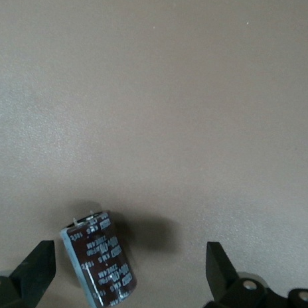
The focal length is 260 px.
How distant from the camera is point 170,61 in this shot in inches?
7.04

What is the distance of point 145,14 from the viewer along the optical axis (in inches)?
7.03

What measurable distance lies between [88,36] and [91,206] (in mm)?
112

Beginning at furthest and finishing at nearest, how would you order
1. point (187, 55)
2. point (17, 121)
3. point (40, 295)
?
point (187, 55) → point (17, 121) → point (40, 295)

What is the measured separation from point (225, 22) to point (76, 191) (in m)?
0.158

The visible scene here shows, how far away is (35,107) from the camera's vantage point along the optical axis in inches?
6.34

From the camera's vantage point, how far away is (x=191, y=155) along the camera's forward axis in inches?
6.92

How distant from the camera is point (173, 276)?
0.167 m

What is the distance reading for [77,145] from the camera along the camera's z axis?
0.163 meters

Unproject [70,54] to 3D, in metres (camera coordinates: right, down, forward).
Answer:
(-0.055, -0.066, 0.168)

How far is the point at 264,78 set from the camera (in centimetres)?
18.9

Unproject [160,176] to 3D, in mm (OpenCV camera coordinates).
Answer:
(5, 15, 171)

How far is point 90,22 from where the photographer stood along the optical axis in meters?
0.172

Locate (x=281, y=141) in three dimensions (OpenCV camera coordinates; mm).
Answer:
(92, -9, 188)

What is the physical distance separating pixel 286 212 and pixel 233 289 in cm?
10.3

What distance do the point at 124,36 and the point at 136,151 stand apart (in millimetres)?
79

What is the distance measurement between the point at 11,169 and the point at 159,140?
9.5 cm

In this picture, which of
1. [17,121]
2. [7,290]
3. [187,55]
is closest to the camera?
[7,290]

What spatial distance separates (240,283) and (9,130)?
15.2 centimetres

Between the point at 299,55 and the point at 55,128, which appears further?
the point at 299,55

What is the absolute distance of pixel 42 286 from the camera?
0.131 m

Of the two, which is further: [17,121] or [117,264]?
[17,121]

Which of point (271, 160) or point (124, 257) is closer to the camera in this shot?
point (124, 257)
